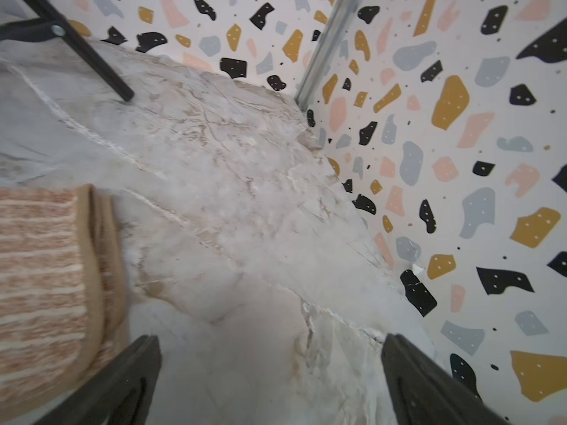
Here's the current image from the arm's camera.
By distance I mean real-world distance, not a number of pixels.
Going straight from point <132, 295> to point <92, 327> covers 32 millimetres.
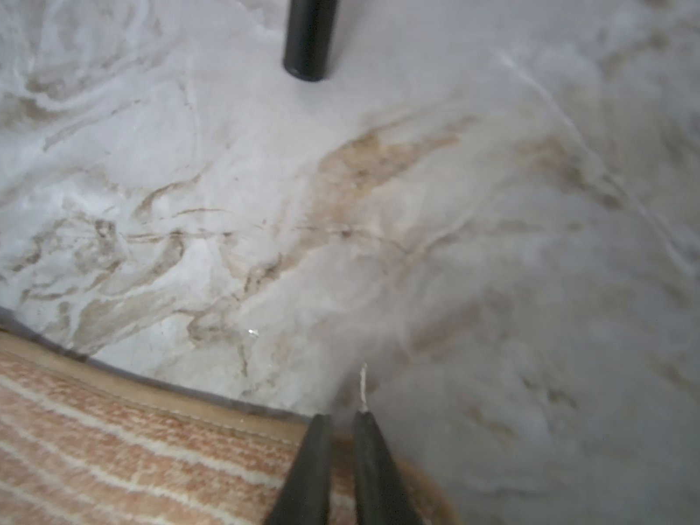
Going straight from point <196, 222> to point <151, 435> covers 76 millimetres.
